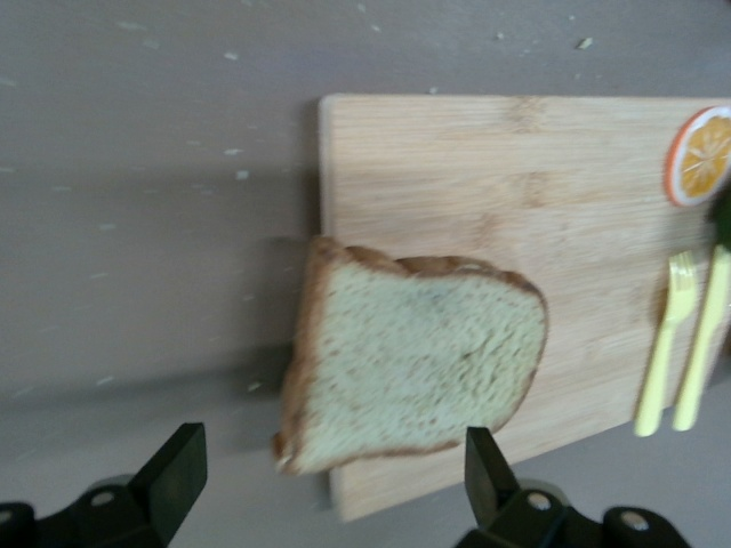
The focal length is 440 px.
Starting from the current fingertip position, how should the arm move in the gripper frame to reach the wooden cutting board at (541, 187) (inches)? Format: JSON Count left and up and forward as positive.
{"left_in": -4.0, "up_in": 3.8, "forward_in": 3.0}
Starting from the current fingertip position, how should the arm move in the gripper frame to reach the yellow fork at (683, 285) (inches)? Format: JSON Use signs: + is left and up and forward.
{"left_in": -8.7, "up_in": 1.5, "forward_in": 5.1}
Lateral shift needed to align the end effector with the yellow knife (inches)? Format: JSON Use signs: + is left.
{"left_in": -10.8}
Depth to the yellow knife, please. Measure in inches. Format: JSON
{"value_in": 14.3}
